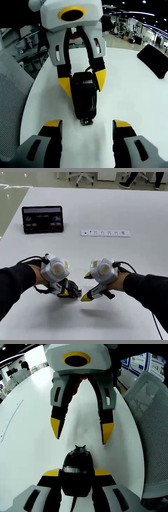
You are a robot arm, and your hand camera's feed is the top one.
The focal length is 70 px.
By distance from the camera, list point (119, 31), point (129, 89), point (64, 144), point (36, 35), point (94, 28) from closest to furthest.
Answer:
point (94, 28), point (64, 144), point (129, 89), point (36, 35), point (119, 31)

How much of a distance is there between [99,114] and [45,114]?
0.455 ft

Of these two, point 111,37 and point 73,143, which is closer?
point 73,143

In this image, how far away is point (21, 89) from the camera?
0.668 feet

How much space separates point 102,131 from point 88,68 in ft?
0.72

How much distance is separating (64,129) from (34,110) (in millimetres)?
108

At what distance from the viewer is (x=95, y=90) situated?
122 mm

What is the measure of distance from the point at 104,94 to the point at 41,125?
0.633 feet

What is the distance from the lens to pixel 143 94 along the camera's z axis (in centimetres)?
19.0

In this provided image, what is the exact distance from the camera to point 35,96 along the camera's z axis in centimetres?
20.6

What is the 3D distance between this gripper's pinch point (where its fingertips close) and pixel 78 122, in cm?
4.1

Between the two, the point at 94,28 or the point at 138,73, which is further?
the point at 138,73

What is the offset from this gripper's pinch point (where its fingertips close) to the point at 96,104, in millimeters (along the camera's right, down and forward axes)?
(16, -28, 5)

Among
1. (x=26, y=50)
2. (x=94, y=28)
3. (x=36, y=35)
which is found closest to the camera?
(x=94, y=28)

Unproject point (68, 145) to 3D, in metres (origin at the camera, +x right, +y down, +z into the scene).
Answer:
(-0.035, 0.130, 0.116)

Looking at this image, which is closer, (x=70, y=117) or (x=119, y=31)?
(x=70, y=117)

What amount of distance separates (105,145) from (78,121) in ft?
0.28

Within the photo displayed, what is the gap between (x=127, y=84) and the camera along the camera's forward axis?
8.70 inches

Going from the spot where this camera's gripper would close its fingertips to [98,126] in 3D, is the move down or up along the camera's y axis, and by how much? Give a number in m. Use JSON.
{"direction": "down", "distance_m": 0.029}

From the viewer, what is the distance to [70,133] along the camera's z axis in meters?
0.13

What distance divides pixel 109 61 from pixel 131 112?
246mm

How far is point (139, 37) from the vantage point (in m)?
3.01

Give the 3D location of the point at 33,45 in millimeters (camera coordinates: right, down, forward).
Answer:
(-867, -664, 916)

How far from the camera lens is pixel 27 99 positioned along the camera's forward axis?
197mm

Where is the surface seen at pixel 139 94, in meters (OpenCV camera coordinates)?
(0.182, 0.033, 0.191)

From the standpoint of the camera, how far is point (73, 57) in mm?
361

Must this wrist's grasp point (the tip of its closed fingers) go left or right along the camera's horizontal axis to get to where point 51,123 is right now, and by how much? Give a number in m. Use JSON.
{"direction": "left", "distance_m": 0.051}
